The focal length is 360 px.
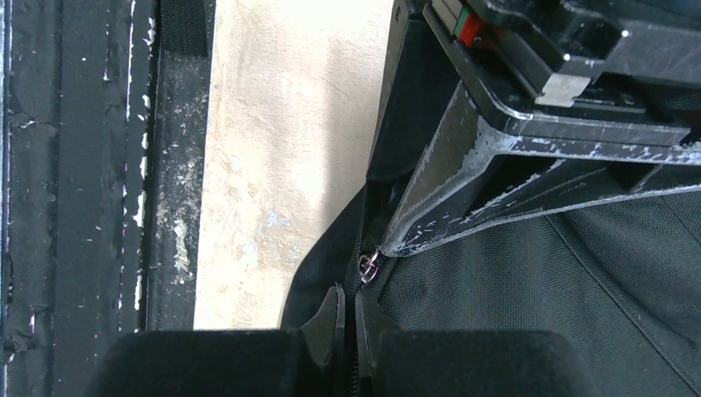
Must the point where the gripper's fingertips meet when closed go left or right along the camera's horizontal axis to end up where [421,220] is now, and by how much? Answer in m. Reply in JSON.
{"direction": "right", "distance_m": 0.025}

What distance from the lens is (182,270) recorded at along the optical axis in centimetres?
20.3

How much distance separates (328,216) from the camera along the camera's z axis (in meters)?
0.220

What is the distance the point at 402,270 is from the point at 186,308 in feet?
0.415

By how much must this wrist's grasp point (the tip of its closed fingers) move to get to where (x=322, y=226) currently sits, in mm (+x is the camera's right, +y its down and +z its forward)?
(-18, -22, 73)

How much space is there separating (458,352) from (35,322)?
23.5cm

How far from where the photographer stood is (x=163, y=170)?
0.643ft

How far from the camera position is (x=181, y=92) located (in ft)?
0.639

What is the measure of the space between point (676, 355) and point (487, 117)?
0.248 meters

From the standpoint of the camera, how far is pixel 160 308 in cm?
20.2

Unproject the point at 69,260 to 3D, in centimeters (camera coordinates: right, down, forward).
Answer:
(-15.0, 3.0, 18.4)

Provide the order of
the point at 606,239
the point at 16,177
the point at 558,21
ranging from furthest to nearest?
the point at 606,239 → the point at 16,177 → the point at 558,21

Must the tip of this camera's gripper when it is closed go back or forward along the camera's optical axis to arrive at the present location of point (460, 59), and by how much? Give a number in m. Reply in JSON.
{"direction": "back", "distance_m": 0.058}

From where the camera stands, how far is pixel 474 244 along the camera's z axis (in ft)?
0.647

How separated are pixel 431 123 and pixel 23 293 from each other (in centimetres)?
21.8

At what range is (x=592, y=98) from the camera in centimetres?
8.0

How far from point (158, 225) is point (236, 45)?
0.109 m

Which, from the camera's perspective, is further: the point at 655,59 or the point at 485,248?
the point at 485,248

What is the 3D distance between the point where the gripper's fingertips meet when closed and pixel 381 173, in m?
0.057

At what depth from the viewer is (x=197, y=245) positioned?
0.669 ft

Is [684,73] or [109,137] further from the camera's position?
[109,137]

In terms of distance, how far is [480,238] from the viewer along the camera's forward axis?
19.8 centimetres

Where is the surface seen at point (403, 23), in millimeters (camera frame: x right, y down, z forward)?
(16, -63, 125)

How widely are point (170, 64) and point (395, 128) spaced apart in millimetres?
131

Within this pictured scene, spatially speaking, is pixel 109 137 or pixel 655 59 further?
pixel 109 137

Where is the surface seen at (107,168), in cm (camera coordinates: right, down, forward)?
(-13.0, -1.8, 18.6)

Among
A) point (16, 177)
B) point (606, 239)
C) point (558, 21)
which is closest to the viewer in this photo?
point (558, 21)
